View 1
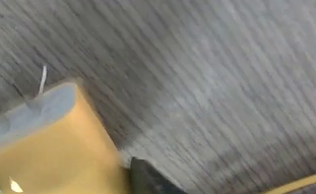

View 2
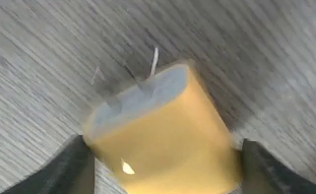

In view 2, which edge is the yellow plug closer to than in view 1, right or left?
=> Right.
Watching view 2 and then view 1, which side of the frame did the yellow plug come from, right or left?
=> Right.
